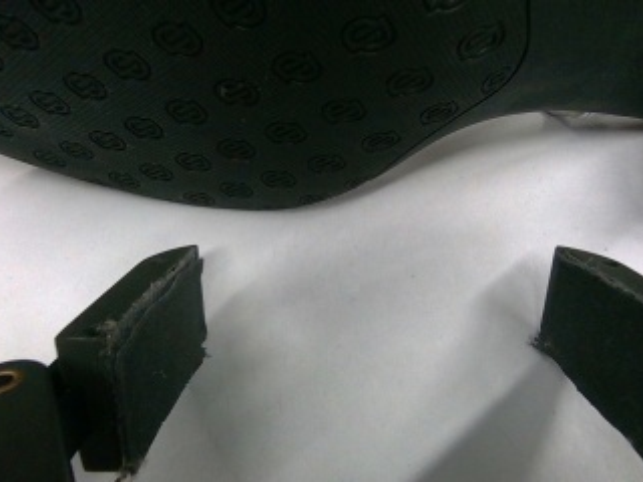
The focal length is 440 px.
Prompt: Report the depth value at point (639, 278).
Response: 7.3 centimeters

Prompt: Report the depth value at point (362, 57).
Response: 7.8 centimeters

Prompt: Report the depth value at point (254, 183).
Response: 11.3 centimeters

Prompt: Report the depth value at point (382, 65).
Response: 7.9 centimeters

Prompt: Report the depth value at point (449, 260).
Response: 11.8 centimeters

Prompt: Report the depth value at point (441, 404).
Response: 10.2 centimeters

